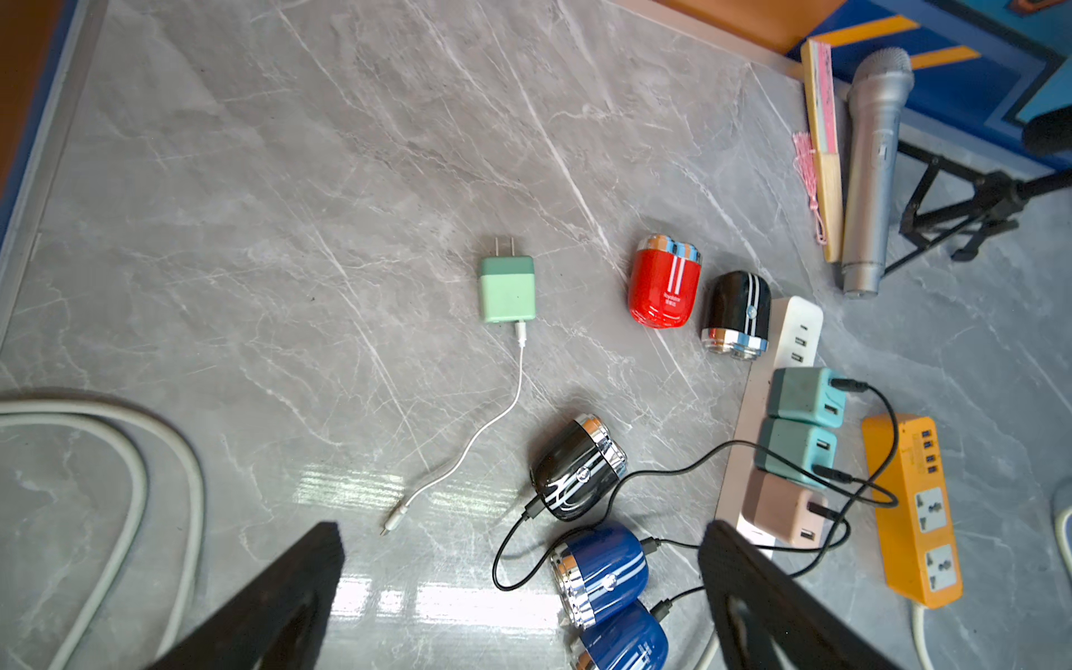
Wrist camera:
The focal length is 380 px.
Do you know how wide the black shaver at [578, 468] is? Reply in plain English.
It measures about 0.067 meters.

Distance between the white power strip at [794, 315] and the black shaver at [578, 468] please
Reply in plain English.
I'd say 0.238 meters.

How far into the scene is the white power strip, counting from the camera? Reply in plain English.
0.337 meters from the camera.

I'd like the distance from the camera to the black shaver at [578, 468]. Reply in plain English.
0.275 meters or so.

